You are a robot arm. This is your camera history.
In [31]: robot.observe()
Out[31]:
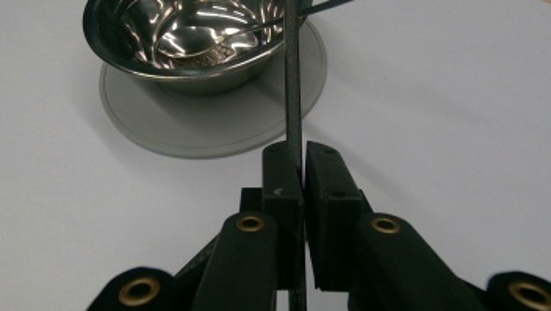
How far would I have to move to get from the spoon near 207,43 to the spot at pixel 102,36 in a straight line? 7.4 centimeters
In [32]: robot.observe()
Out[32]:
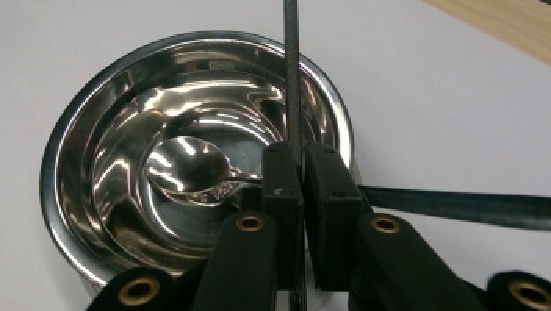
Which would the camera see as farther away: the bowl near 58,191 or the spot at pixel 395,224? the bowl near 58,191
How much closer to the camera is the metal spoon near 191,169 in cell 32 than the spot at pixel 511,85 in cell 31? 4.0 centimeters
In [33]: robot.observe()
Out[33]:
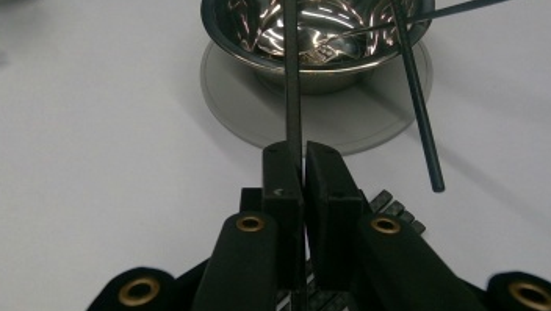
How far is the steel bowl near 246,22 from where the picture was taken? 23.6 centimeters
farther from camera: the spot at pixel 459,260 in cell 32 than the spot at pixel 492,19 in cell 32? no
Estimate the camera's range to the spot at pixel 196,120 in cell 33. 22.0 centimeters
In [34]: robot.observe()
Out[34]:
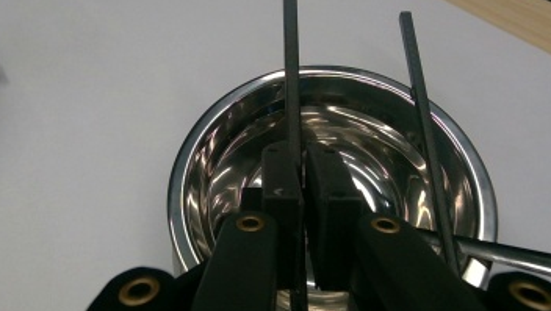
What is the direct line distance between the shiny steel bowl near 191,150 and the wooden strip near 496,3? 33.0 centimeters
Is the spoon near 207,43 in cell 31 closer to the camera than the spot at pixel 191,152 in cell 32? no
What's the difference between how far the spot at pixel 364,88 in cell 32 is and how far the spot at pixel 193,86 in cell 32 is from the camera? 3.7 centimeters
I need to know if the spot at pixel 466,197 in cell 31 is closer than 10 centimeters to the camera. no
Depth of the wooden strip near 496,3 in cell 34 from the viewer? 32.2 centimeters
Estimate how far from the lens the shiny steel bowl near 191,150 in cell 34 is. 16.0 centimeters
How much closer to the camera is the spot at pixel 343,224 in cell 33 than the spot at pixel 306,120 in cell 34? 11.7 centimeters
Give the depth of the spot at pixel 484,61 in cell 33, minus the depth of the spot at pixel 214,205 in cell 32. 5.8 centimeters
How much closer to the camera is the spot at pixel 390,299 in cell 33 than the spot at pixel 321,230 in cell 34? 2.0 centimeters
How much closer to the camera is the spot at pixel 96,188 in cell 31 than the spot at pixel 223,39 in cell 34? 7.9 centimeters
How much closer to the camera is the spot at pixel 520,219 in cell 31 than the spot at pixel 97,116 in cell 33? 4.4 centimeters
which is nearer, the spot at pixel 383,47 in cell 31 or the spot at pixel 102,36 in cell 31 the spot at pixel 102,36 in cell 31
